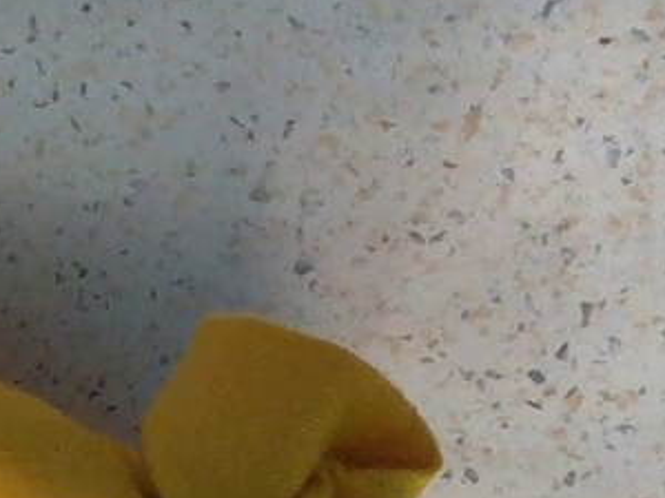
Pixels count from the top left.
measured depth of the surface at column 366, row 136: 17 cm
dist the surface at column 493, row 275 to the surface at column 366, row 136: 4 cm
est. distance the surface at column 504, row 209 to the surface at column 641, row 459: 6 cm
